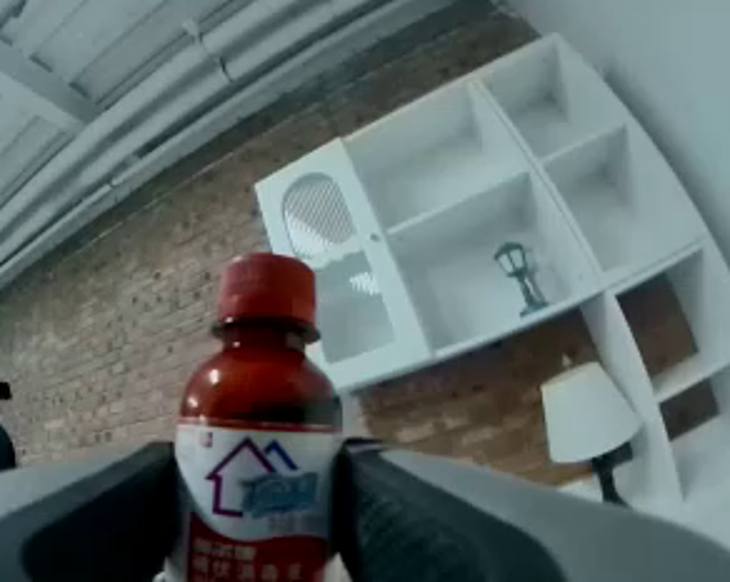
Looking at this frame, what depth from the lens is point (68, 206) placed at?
1503mm

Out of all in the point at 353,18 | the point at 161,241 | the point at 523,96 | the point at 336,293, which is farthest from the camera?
the point at 161,241

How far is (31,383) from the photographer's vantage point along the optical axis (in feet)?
5.240

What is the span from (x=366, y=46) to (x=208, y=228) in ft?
3.514

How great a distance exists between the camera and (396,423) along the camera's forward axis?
116.7cm

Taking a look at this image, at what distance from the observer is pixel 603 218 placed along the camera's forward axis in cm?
104.3

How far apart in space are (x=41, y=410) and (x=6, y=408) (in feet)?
1.469

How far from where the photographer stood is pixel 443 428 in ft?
3.724

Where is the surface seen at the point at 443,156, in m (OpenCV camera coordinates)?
(0.269, -0.431, 1.210)

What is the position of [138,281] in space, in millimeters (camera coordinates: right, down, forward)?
(-1030, -28, 1525)

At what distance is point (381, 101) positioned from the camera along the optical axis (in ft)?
4.595

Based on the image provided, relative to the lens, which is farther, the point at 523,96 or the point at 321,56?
the point at 321,56

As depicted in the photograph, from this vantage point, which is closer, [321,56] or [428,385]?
[428,385]

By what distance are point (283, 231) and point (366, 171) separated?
1.193 ft

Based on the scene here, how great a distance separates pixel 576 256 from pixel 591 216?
0.278m

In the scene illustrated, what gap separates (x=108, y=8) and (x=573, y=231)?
1.826m

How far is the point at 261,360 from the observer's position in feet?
0.322

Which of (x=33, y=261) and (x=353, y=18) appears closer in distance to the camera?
(x=353, y=18)

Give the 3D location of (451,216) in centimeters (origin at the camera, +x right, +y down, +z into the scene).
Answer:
(22.6, -18.9, 98.3)

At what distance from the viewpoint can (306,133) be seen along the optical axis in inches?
57.45

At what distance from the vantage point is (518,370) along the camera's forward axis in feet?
3.667

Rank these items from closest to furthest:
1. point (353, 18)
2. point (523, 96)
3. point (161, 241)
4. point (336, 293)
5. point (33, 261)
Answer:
point (336, 293) < point (523, 96) < point (353, 18) < point (161, 241) < point (33, 261)

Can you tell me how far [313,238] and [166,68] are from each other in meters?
0.914
